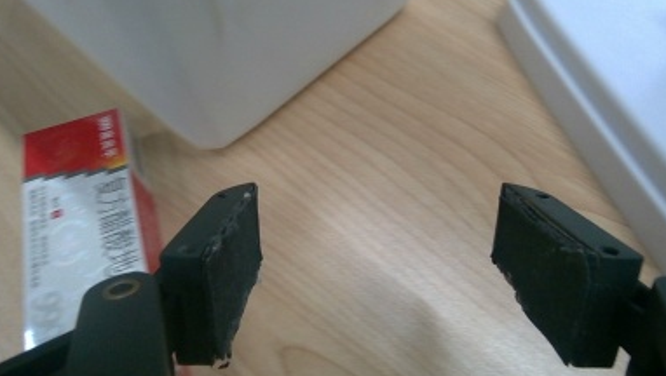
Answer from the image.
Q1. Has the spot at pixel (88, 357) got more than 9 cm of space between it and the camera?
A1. no

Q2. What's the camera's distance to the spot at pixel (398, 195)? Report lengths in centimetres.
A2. roughly 17 cm

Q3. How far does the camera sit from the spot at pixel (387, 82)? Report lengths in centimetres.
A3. roughly 20 cm

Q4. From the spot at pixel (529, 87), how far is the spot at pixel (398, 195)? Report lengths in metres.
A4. roughly 0.10 m

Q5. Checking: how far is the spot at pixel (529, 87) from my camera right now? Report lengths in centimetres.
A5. roughly 20 cm

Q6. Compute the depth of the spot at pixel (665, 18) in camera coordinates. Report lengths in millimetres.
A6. roughly 179 mm

